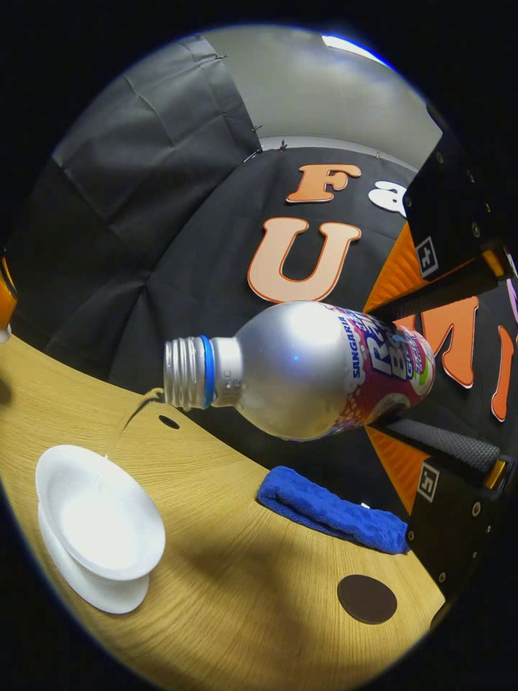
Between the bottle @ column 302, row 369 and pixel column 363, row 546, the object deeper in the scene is pixel column 363, row 546.
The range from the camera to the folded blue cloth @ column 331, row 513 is 20.4 cm.
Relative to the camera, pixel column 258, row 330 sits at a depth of 8.3 cm.
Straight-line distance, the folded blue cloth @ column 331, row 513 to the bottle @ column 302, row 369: 24.1 cm.
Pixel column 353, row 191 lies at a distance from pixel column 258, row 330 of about 83.3 cm.
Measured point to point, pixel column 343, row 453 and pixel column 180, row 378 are 44.4 cm apart.
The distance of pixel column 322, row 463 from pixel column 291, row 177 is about 98.8 cm.
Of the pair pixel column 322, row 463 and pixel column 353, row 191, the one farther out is pixel column 353, row 191.
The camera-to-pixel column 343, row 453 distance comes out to 39.9 cm.
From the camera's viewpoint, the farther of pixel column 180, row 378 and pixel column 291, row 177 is pixel column 291, row 177.
